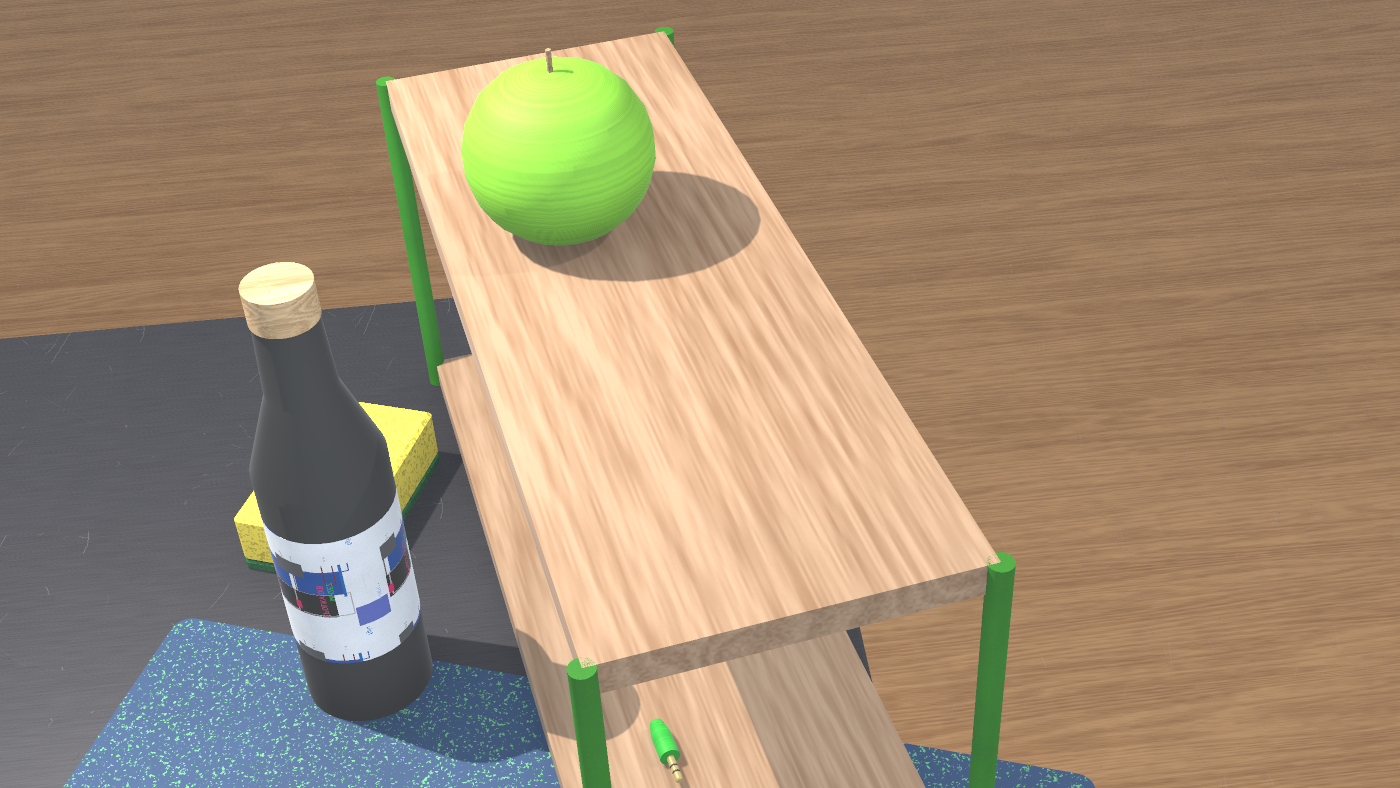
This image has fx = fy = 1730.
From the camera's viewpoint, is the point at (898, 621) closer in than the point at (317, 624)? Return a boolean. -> False
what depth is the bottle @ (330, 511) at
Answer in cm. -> About 73.5 centimetres.
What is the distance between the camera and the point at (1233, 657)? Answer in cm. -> Somewhere near 203.6 centimetres.
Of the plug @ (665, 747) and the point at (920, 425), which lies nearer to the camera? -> I'd say the plug @ (665, 747).
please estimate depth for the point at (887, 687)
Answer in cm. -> The depth is 202.4 centimetres.
